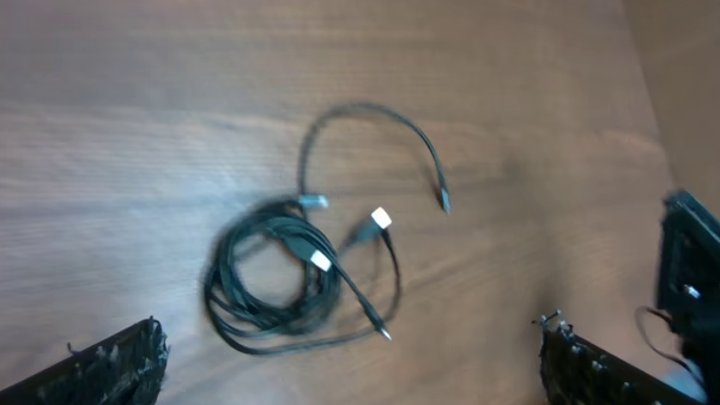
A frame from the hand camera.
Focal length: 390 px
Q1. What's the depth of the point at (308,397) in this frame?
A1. About 331 millimeters

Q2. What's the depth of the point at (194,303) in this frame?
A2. About 300 millimeters

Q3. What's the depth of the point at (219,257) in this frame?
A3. About 312 millimeters

